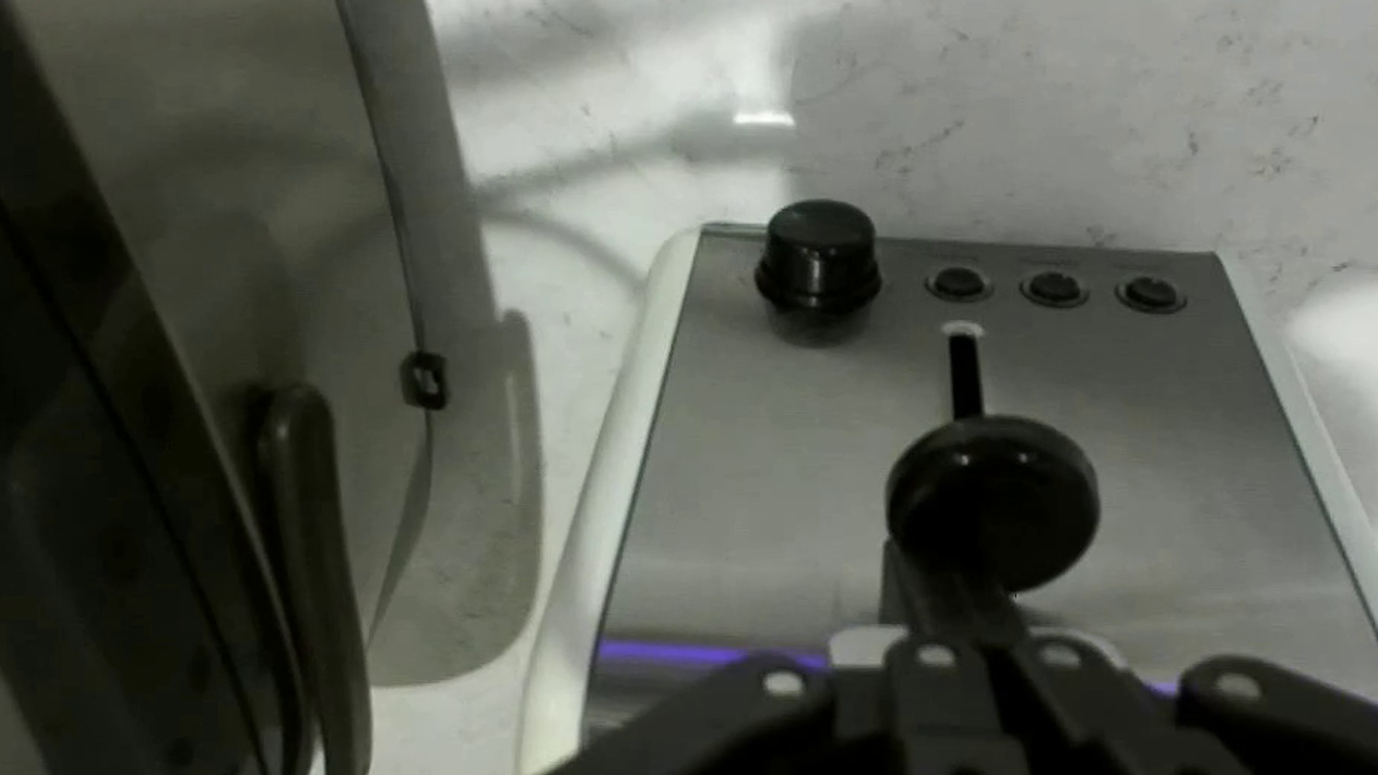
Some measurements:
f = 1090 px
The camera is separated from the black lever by 161 mm.
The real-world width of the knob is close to 27 mm.
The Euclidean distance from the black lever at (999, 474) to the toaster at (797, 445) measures 63 mm.
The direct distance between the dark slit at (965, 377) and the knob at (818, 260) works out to 43 mm.
